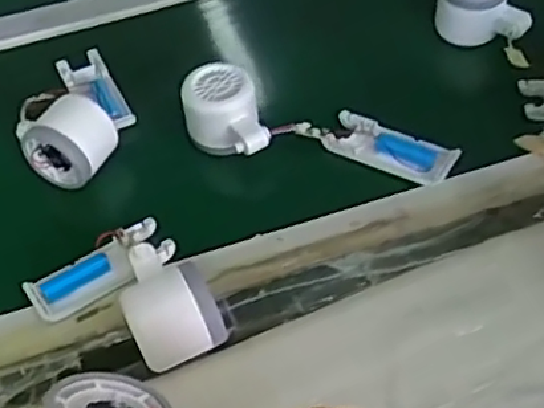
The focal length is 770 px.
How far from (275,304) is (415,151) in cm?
17.1

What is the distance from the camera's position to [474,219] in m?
0.564

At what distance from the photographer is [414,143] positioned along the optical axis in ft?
1.994

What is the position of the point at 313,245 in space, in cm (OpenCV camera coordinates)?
(3.0, 3.1, 55.8)

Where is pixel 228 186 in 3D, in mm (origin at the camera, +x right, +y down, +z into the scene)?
(-36, -14, 641)

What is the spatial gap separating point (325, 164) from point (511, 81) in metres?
0.183

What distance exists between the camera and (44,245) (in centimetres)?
82.4

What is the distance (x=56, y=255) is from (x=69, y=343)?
1.059ft

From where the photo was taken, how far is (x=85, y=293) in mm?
536

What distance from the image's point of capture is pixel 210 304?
48.3 cm

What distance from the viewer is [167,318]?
0.476m

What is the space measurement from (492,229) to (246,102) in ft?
0.688

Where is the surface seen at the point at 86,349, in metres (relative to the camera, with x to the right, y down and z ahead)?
(-0.125, 0.099, 0.516)

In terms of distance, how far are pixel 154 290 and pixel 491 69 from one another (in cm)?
37.2

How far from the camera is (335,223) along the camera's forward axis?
57.0cm

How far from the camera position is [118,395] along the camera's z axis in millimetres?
349

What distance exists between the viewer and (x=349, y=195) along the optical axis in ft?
2.080
